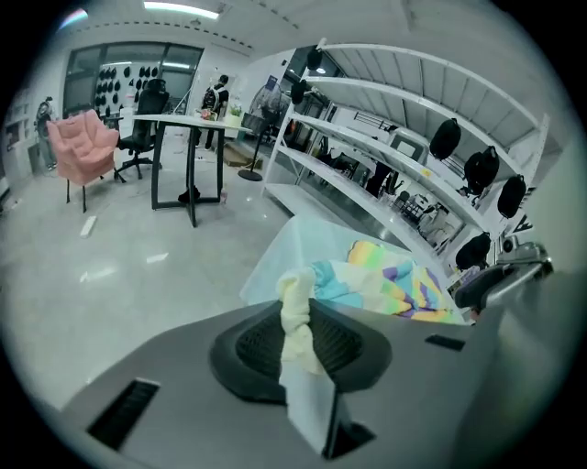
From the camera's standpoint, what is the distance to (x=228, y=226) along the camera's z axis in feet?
3.66

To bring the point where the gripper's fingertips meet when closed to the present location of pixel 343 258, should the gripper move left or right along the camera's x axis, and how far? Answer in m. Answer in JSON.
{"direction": "right", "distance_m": 0.087}

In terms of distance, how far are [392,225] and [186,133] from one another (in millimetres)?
4334

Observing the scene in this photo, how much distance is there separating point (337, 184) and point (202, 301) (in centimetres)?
120.2

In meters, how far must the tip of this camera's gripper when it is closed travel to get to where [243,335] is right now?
0.06

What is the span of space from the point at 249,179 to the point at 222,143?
1.08 m

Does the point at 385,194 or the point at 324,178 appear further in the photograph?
the point at 324,178

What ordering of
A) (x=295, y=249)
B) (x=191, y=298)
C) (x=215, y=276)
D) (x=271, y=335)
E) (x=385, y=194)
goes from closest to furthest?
(x=271, y=335) < (x=295, y=249) < (x=191, y=298) < (x=215, y=276) < (x=385, y=194)

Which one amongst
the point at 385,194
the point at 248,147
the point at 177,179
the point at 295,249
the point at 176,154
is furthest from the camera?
the point at 248,147

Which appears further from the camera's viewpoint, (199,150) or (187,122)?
(199,150)

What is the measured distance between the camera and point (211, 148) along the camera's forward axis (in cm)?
266.5

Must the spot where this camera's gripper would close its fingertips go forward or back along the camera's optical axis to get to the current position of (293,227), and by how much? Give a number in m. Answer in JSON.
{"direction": "forward", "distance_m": 0.161}

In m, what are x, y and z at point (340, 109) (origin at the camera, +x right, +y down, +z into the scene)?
(2.141, -5.669, 4.884)

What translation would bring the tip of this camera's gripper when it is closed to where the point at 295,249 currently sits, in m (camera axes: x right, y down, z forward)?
(-0.005, -0.026, 0.117)

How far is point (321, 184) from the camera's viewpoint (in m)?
2.20

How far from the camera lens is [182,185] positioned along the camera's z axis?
128.2cm

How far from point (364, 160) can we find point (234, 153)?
2.54 m

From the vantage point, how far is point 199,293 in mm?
645

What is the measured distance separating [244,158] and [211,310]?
104.03 inches

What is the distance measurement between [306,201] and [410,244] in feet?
3.96

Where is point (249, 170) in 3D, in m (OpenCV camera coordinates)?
(-0.779, -1.081, 2.217)

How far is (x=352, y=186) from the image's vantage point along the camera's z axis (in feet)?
3.74

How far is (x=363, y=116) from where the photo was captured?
449.1cm

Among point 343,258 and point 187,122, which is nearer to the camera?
point 343,258

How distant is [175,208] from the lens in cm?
100.6

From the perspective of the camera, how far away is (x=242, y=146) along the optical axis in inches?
118.48

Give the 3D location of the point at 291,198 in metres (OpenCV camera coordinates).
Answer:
(-0.032, -0.411, 1.606)
